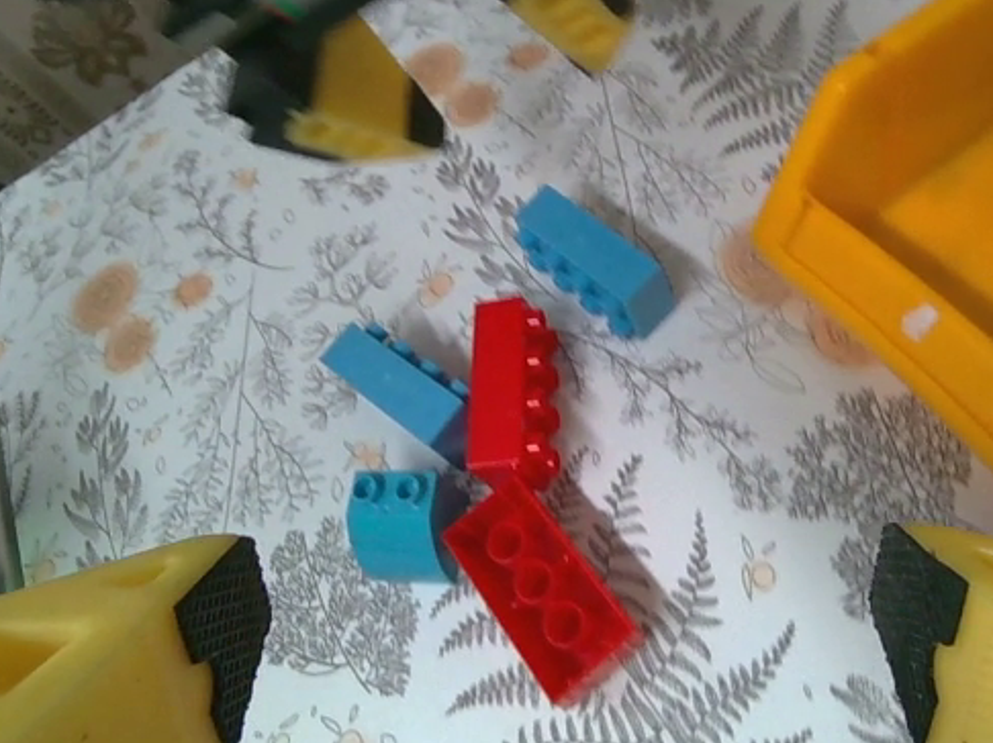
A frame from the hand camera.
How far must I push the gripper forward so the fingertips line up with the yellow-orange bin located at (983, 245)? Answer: ~0.186 m
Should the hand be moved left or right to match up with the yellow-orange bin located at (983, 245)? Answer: right
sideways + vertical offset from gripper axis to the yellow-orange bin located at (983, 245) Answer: right by 0.150 m; down by 0.041 m
